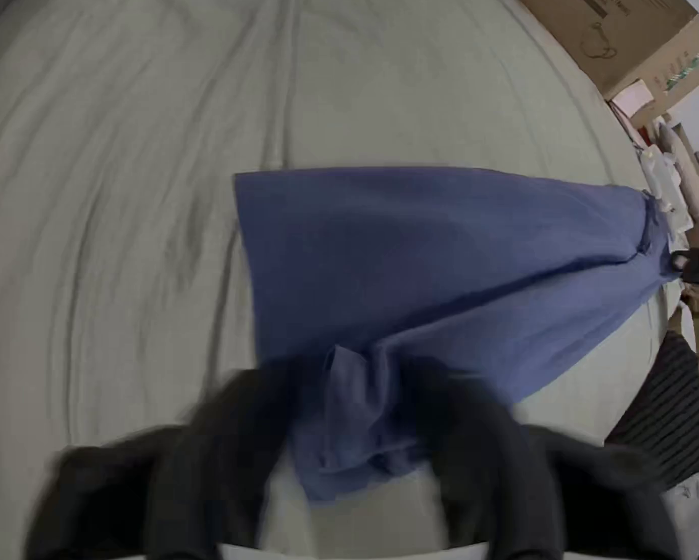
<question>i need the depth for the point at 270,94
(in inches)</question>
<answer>approx. 6.0in</answer>
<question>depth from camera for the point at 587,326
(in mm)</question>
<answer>approx. 198mm</answer>
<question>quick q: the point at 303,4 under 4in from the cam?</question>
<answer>nope</answer>
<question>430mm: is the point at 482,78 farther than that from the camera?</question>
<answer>nope</answer>
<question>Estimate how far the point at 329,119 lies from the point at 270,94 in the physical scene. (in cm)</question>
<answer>approx. 4.3cm</answer>
